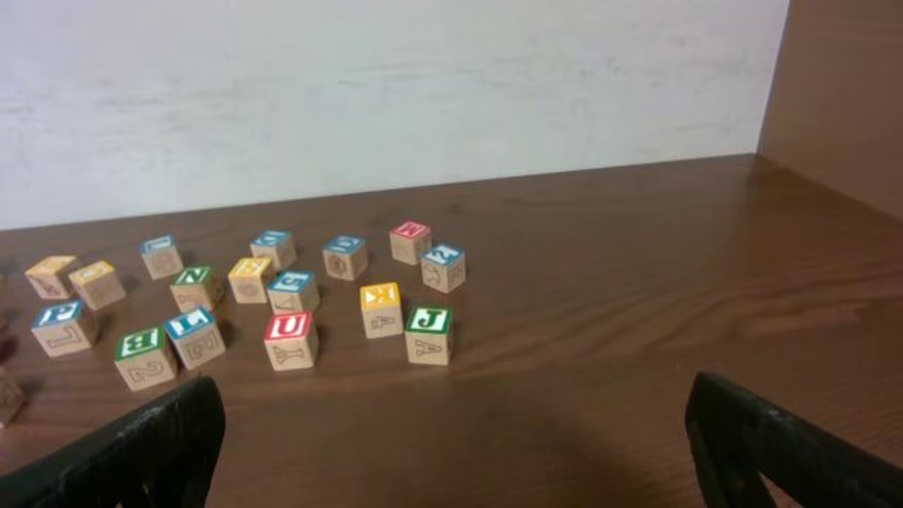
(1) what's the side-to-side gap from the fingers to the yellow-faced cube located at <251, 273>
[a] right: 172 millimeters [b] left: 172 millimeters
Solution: b
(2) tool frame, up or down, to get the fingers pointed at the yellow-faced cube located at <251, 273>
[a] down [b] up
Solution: a
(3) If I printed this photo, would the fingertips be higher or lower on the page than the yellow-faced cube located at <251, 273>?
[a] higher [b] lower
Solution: b
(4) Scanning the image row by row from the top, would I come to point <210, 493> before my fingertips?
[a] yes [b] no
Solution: b
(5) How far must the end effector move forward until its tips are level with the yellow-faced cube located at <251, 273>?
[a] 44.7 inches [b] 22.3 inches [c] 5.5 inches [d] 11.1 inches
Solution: d
